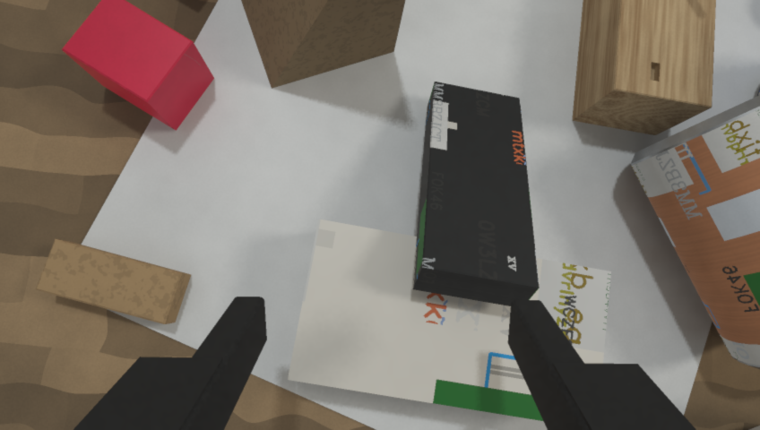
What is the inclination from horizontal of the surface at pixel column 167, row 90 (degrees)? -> 90 deg.
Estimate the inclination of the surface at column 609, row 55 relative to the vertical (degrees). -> 0 deg.
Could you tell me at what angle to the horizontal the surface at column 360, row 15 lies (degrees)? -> 90 deg.
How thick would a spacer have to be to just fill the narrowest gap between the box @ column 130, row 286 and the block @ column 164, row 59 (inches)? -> 2.6 inches.
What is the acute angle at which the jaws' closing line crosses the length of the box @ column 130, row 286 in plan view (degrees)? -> 14 deg.
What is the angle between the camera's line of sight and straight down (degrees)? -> 10 deg.
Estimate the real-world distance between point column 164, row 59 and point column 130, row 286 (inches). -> 4.0 inches.
